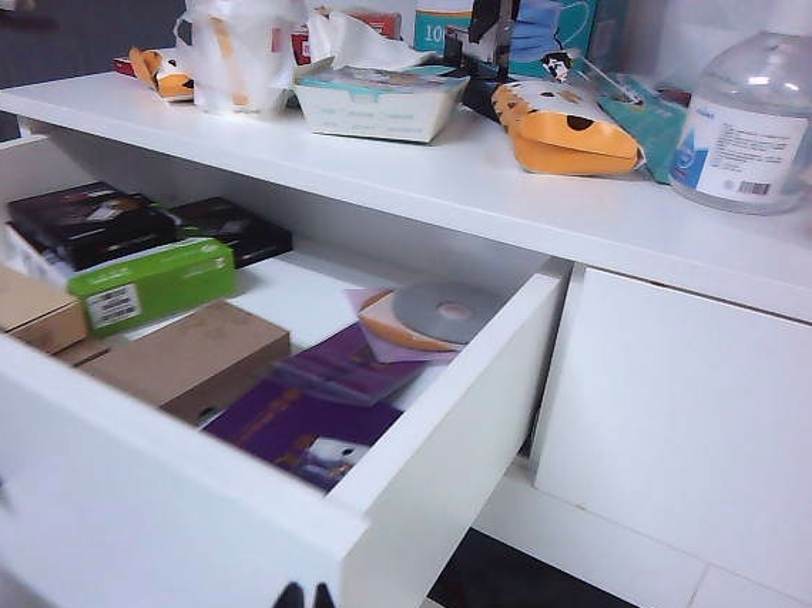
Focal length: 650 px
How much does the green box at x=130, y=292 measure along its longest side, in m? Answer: 0.133
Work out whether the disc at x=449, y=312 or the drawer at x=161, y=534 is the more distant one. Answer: disc
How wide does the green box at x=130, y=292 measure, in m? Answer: 0.054
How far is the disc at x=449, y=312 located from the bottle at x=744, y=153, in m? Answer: 0.261
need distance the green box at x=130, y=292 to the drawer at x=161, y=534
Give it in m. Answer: 0.298
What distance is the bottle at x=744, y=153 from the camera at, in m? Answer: 0.406
